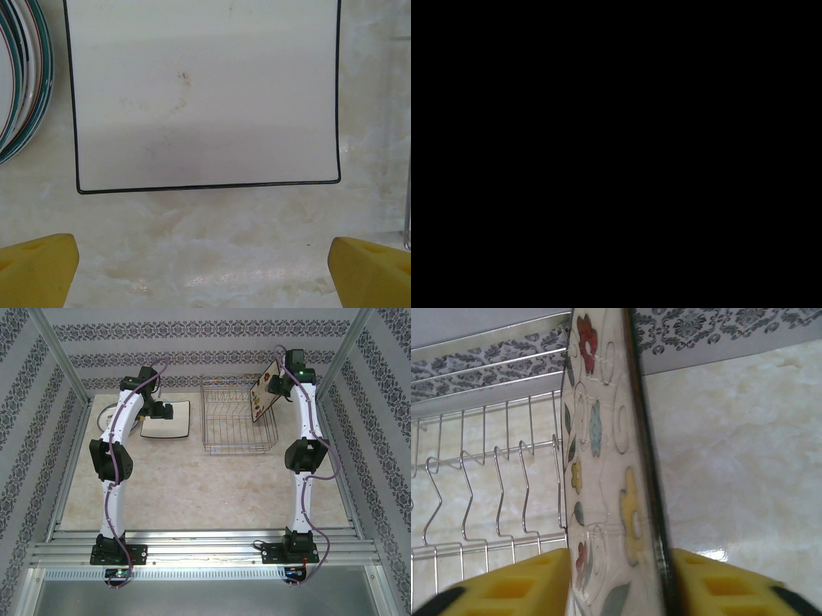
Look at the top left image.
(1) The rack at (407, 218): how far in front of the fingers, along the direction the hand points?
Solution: 13.9 cm.
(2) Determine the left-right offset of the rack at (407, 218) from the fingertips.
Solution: Right by 21.4 cm.
